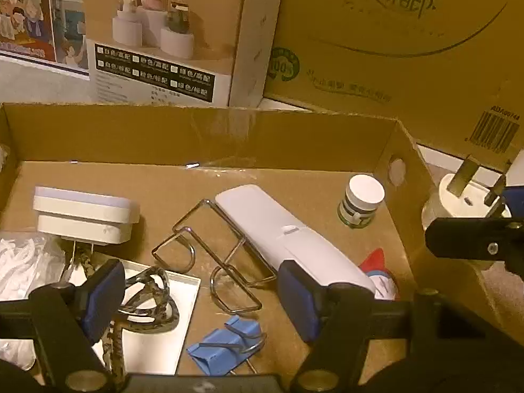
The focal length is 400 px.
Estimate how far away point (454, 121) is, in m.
0.371
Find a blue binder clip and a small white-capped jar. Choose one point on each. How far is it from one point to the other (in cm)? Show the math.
Blue binder clip: at (229, 345), depth ≈ 21.4 cm
Small white-capped jar: at (362, 199), depth ≈ 28.8 cm
Offset across the image ≈ 13.4 cm
Depth offset = 28.8 - 21.4 = 7.4 cm
Distance = √(offset across the image² + depth offset²) = √(13.4² + 7.4²) = 15.3 cm
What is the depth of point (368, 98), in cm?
39.7
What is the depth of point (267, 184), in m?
0.335
